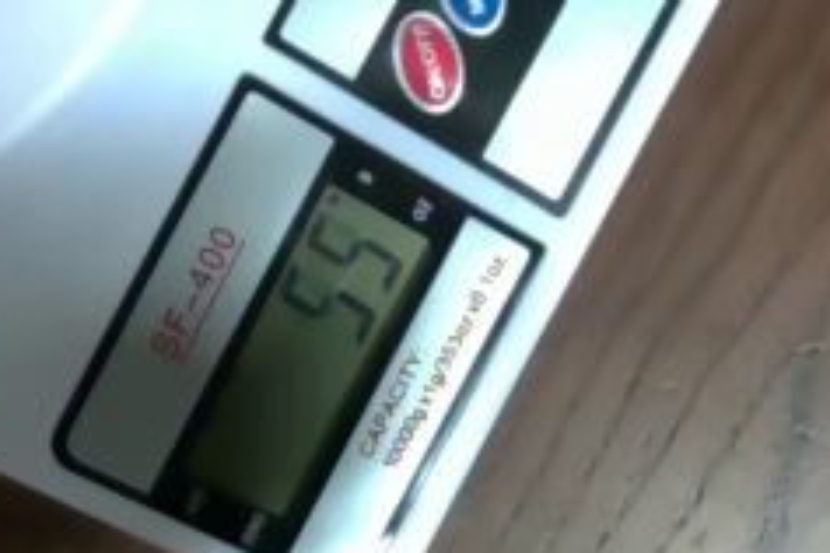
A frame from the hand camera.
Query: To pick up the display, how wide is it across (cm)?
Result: About 2.0 cm.
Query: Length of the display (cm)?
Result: About 5.2 cm.
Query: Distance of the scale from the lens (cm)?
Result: About 18.0 cm.
